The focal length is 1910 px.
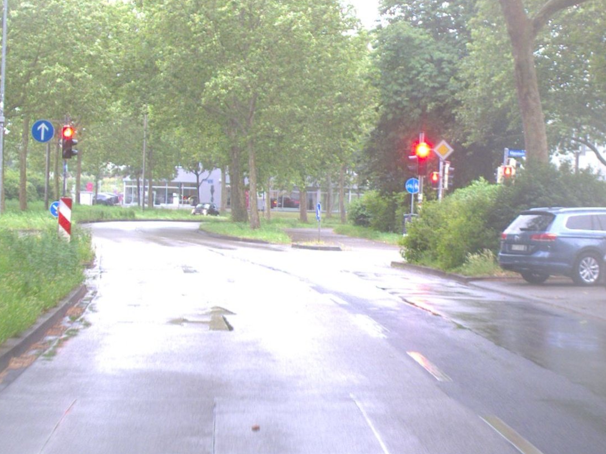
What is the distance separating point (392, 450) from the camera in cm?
1096

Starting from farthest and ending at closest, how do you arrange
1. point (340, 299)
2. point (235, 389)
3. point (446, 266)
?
1. point (446, 266)
2. point (340, 299)
3. point (235, 389)

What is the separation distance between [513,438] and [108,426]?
8.38ft

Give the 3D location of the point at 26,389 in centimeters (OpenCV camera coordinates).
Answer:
(-202, 118, 1400)

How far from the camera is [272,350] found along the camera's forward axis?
58.2 ft

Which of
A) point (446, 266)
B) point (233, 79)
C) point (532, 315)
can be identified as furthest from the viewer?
point (233, 79)

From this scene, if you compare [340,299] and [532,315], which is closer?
[340,299]

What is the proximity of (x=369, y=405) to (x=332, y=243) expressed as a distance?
49508 millimetres

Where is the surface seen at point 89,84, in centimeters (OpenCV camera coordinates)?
(-893, -593, 7997)

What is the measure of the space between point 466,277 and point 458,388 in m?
24.0

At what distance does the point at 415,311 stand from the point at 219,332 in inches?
211

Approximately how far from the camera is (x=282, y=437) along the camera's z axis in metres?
11.6

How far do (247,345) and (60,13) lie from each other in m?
62.5

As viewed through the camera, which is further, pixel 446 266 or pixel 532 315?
pixel 446 266

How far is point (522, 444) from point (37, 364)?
243 inches

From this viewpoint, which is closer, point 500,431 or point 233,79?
point 500,431

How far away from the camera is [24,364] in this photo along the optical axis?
16346 millimetres

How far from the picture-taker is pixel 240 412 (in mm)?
12725

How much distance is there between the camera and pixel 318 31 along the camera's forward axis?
79034mm

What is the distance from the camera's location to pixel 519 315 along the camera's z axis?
35348mm

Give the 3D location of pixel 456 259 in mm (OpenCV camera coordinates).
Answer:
(3242, 685, 40220)

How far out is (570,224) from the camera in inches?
1383

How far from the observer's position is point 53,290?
71.0 ft
